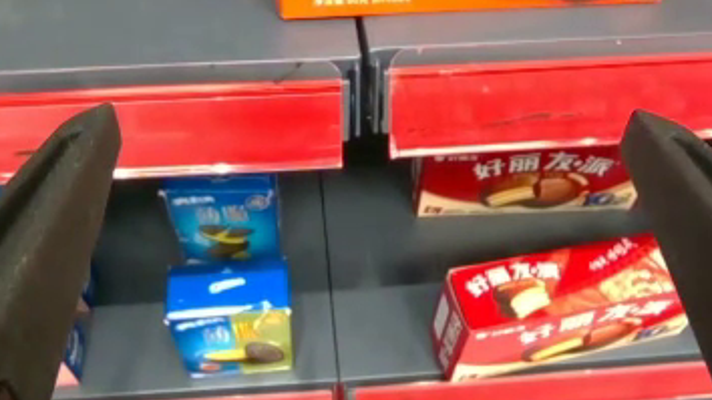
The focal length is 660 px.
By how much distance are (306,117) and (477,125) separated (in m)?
0.081

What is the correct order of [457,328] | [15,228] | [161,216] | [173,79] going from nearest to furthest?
[15,228], [173,79], [457,328], [161,216]

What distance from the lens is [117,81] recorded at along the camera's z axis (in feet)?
0.912

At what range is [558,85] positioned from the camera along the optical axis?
0.298 metres

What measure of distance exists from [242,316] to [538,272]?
0.232 meters

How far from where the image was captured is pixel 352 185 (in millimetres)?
680

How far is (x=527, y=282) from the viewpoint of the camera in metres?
0.528

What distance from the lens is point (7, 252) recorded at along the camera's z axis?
8.6 centimetres

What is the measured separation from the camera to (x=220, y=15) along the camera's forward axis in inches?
11.84

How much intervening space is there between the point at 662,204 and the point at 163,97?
0.217 meters

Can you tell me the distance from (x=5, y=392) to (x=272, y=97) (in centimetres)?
22.3

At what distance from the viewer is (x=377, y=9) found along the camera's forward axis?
30.1 cm

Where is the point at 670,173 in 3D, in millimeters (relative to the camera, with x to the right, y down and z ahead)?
(51, -4, 110)

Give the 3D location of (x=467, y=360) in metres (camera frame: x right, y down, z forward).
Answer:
(0.089, 0.128, 0.544)

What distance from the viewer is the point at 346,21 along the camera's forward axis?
308 millimetres

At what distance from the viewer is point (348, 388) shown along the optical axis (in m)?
0.577

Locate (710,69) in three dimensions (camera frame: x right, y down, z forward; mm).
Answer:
(157, -58, 294)

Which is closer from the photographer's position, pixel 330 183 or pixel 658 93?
pixel 658 93

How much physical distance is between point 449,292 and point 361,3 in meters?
0.294

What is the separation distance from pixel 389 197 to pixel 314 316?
14.5 cm

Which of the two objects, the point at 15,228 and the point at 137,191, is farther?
the point at 137,191

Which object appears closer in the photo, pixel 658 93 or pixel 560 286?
pixel 658 93

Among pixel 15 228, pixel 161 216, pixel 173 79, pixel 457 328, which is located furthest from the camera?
pixel 161 216
